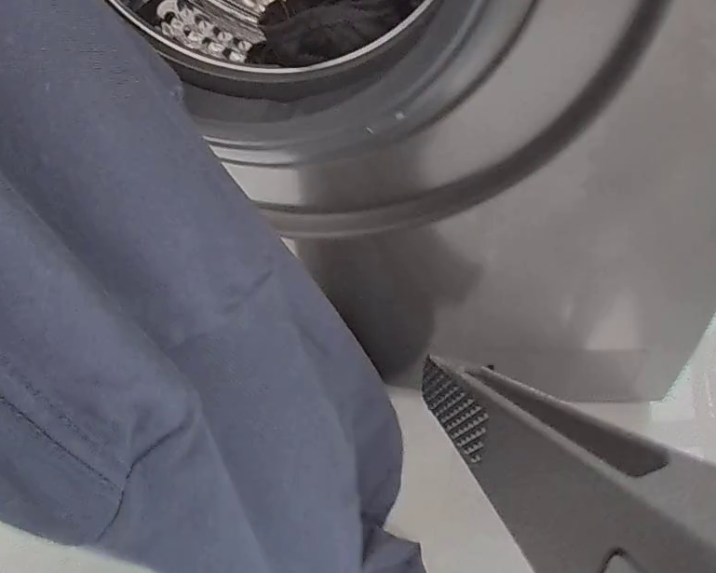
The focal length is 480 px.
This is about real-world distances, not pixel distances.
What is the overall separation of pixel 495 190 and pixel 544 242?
0.05m

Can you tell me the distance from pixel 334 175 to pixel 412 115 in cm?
6.8

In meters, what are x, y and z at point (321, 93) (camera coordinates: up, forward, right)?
(0.120, 0.293, -0.019)

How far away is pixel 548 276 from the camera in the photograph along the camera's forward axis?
0.33m

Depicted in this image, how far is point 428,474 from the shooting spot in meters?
0.47

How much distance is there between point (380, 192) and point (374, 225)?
0.086 ft

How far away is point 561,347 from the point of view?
0.39 meters

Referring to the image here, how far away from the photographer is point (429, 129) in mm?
259

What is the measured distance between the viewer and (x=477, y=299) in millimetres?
365

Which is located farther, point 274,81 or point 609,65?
point 274,81

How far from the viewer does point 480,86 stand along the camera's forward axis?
23.3cm

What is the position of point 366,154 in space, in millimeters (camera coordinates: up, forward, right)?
(75, 281, 7)

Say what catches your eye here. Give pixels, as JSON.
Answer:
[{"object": "hem", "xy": [221, 469]}]

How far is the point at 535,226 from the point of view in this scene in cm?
29.6

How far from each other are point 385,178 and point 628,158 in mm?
135

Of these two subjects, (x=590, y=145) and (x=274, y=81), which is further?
(x=274, y=81)

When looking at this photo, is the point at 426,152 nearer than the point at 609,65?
No

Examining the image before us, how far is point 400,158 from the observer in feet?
0.92
